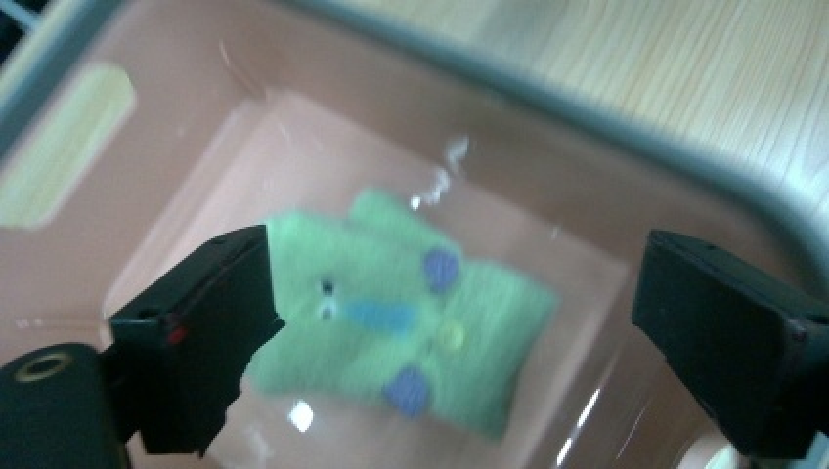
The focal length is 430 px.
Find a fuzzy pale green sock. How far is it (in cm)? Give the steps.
Pixel: (415, 321)
Opposite edges: (385, 403), (420, 221)
Span in pixels = √((420 - 385)² + (403 - 221)²) = 185 px
Real span ≈ 6.9 cm
Depth = focal length · real span / span in pixels = 430 · 6.9 / 185 = 16.0 cm
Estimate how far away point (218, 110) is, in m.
0.236
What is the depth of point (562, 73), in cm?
21.0
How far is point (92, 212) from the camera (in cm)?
20.6
